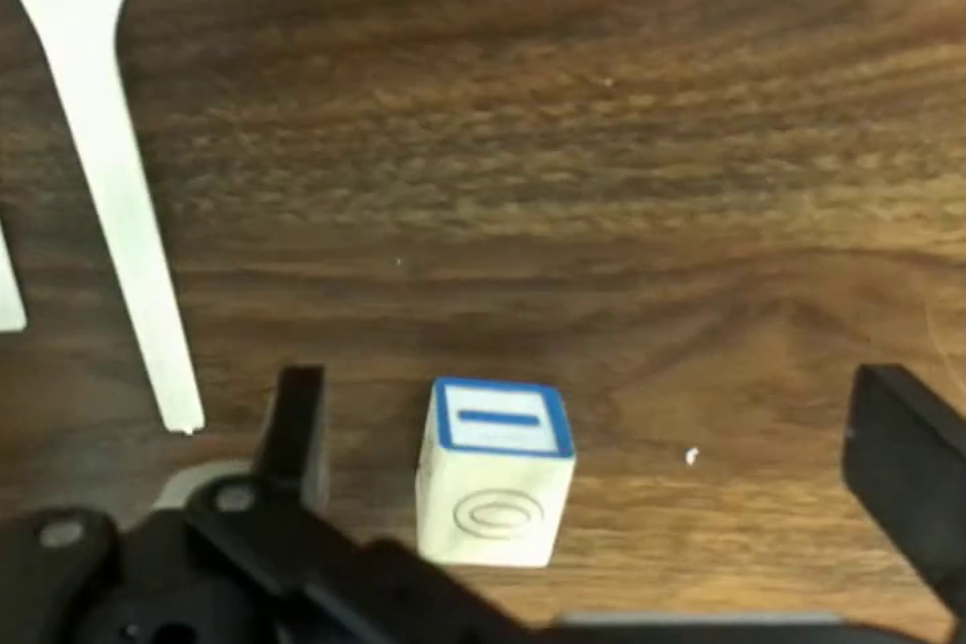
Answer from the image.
the white dice at (494, 468) aperture needed: 3 cm
lens-to-white dice at (494, 468) distance: 20 cm
